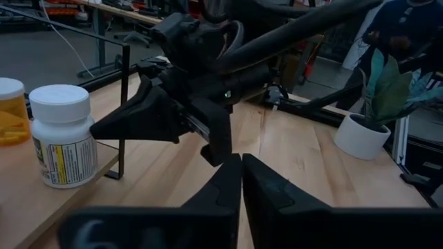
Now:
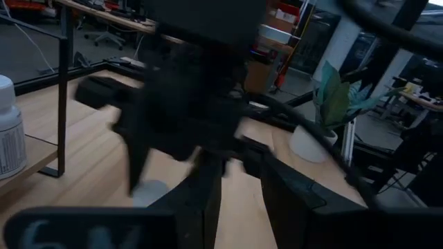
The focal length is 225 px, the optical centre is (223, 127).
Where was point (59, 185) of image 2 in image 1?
[121, 186]
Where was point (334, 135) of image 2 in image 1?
[387, 131]
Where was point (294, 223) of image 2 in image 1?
on the gripper
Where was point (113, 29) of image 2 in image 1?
[140, 28]
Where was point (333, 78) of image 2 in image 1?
[390, 69]
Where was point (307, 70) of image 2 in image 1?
[335, 58]
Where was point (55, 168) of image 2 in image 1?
[116, 171]
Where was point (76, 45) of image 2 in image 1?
[107, 46]
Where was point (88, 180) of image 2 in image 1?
[146, 182]
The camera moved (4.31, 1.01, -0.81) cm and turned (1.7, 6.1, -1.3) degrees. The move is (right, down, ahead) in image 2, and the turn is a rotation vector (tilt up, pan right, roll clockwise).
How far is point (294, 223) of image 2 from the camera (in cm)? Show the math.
In image 1: it moves with the camera, so can't triangulate
Estimated depth ≈ 6.9 cm
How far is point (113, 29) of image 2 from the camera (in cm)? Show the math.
In image 1: (140, 28)
Lens distortion: small
Without the rotation = (140, 28) rotated by (-1.7, -6.1, 1.3) degrees = (115, 29)
Disparity in x = 115 - 113 = 2 px, too small to triangulate
Estimated depth ≈ 364.8 cm
